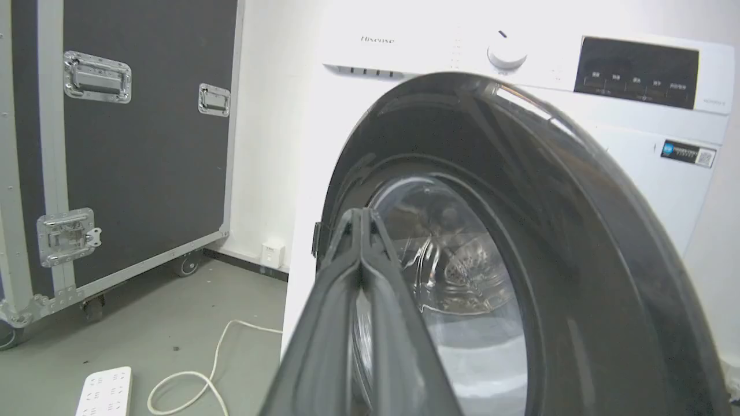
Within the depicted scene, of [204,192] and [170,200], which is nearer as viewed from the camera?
[170,200]

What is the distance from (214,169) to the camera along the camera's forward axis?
112.0cm

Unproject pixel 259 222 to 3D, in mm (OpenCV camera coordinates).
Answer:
(-476, 92, 1233)

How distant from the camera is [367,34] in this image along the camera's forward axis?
437 millimetres

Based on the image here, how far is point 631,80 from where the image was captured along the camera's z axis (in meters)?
0.36

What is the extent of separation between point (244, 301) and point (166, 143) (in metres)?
0.61

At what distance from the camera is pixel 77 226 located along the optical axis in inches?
26.79

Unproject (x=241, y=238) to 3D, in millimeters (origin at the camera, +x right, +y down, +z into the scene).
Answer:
(-574, 168, 1274)

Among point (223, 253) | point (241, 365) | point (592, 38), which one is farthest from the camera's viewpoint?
point (223, 253)

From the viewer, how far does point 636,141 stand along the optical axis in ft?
1.21

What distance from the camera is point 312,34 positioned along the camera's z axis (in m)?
1.04

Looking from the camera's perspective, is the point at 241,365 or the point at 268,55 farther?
the point at 268,55

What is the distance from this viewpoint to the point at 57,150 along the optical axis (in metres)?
0.62

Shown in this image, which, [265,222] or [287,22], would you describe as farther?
[265,222]

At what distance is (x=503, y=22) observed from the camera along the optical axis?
0.39 m

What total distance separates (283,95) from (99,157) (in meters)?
0.62

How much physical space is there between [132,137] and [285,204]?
0.56 metres

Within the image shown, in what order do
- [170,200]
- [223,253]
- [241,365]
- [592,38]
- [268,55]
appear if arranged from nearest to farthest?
1. [592,38]
2. [241,365]
3. [170,200]
4. [268,55]
5. [223,253]

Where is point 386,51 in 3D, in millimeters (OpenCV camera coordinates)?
(28, -233, 434)

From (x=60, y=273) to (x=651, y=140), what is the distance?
120.9cm

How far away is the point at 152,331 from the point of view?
841 mm

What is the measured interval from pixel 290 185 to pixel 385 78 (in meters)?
0.80

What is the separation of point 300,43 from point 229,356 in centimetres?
108.2
